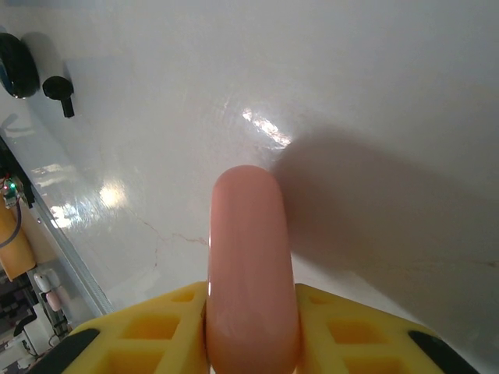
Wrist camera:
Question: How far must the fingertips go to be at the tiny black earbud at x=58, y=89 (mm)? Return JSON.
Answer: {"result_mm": 189}

